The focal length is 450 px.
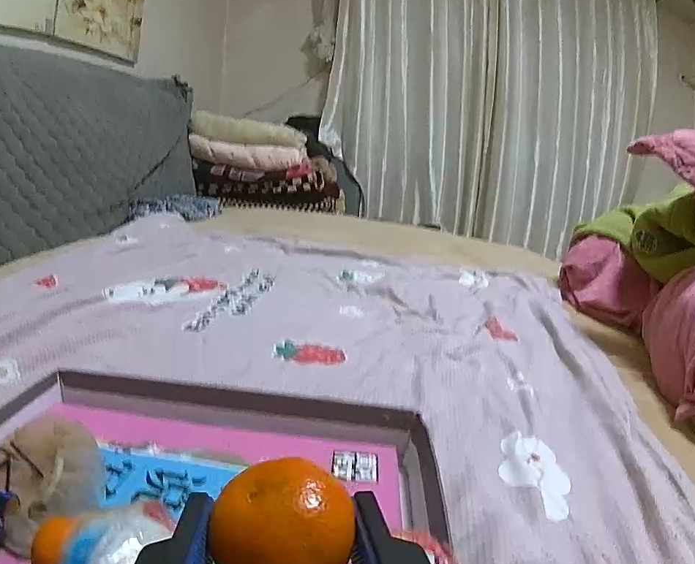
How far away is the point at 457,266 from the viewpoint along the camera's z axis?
0.97 m

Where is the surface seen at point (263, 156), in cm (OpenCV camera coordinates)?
(-34.5, -55.5, 188.2)

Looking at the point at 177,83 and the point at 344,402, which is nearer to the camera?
the point at 344,402

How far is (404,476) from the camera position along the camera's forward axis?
0.27 m

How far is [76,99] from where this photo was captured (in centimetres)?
106.3

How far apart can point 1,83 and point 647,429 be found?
134.0cm

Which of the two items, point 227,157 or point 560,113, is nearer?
point 227,157

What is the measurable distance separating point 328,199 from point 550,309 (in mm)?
1570

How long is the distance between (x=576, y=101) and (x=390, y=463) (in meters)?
2.94

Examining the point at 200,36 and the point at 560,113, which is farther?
the point at 560,113

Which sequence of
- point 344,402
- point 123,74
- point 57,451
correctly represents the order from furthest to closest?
1. point 123,74
2. point 344,402
3. point 57,451

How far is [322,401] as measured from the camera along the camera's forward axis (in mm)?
321

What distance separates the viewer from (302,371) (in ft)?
1.42

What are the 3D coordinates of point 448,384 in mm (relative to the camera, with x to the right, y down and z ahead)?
(102, 99, 436)

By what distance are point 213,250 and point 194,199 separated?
2.811ft

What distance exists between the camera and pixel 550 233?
8.775ft

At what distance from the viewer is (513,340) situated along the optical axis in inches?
22.62

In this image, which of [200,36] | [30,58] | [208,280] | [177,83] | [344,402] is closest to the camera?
[344,402]

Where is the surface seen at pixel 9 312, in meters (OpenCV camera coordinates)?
(-0.448, 0.015, 0.482)

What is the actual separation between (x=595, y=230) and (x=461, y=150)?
6.067 ft

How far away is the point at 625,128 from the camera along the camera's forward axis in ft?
8.08

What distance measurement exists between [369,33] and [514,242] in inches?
61.60

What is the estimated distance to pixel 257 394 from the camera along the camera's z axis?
32.3 cm
